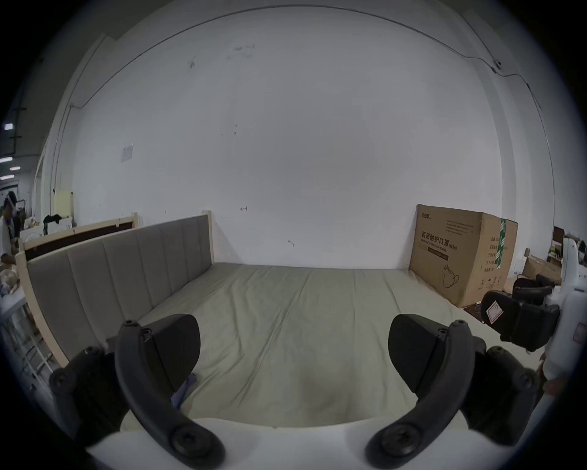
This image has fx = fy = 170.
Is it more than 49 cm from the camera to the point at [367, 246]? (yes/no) Yes
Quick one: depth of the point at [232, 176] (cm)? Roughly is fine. Its depth is about 110 cm.
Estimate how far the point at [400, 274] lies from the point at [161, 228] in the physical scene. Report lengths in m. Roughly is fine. ~1.44 m
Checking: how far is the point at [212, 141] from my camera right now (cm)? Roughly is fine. Approximately 106 cm.
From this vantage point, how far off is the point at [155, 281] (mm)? 603 mm.
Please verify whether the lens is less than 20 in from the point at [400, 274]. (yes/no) No
